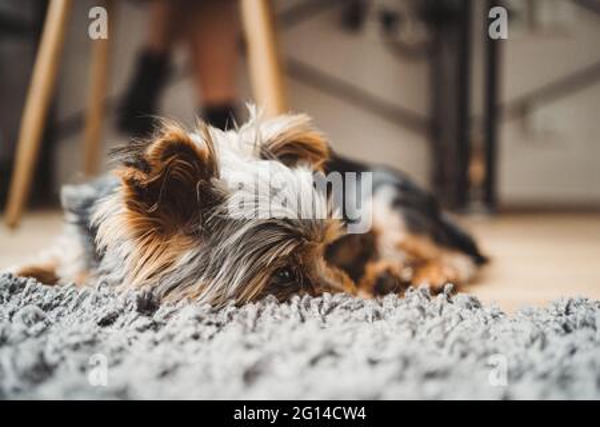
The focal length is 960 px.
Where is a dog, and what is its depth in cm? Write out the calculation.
Position in the image: (230, 236)
Edges: (66, 212), (470, 236)
Apparent size = sqrt((470 - 66)^2 + (236 - 212)^2) = 405 px
Real size ≈ 34.0 cm
Distance = focal length * real size / apparent size = 960 * 34.0 / 405 = 80.6 cm
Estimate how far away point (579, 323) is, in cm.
71.1
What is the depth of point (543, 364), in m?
0.65
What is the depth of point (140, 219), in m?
0.78
